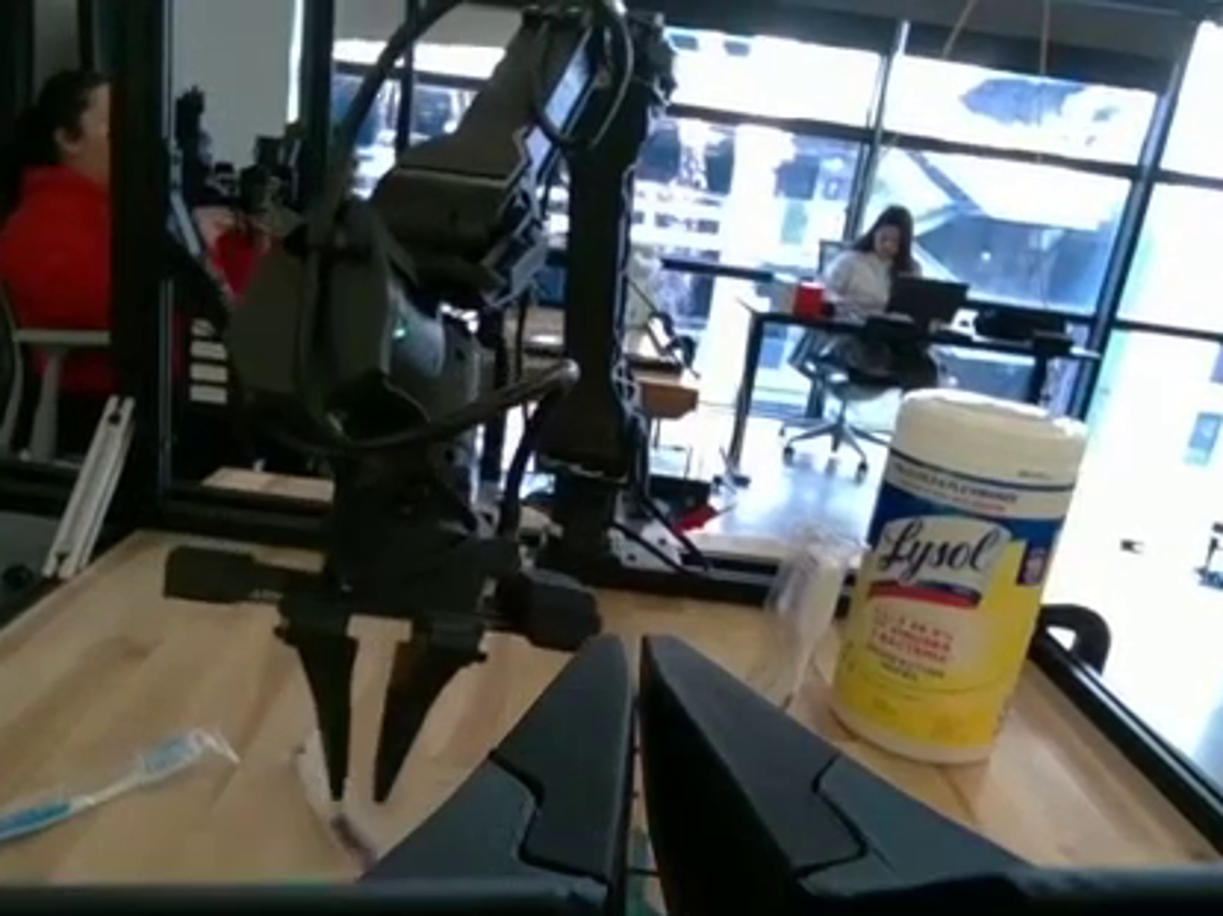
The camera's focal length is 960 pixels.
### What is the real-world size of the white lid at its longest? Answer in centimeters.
About 9.6 centimeters.

